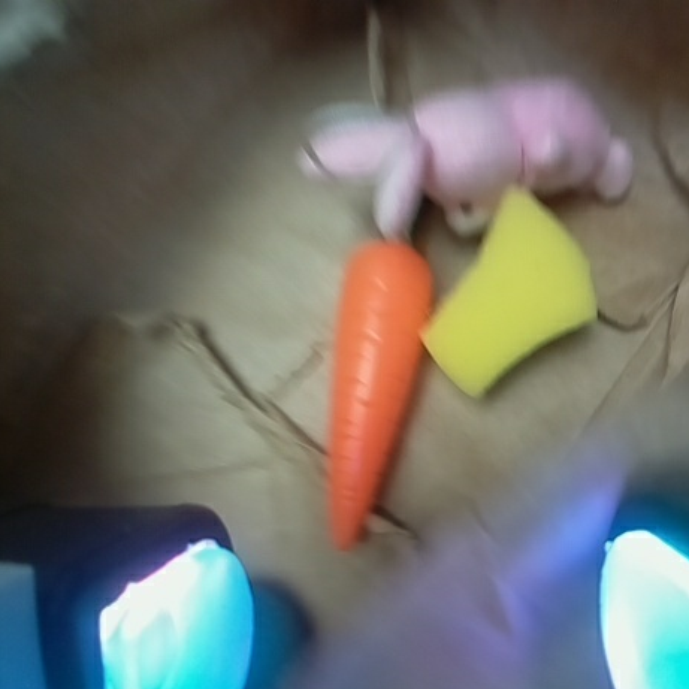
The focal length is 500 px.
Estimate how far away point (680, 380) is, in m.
0.166
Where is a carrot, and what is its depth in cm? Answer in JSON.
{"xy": [374, 383], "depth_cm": 15.2}
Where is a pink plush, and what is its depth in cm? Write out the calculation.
Position in the image: (487, 141)
Edges: (450, 91), (482, 228)
Size in pixels = √((482 − 450)² + (228 − 91)²) = 141 px
Real size ≈ 4.0 cm
Distance = focal length × real size / size in pixels = 500 × 4.0 / 141 = 14.2 cm
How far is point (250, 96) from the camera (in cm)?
18.1
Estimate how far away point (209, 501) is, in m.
0.167
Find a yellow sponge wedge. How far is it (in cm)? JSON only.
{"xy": [516, 295], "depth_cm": 14.5}
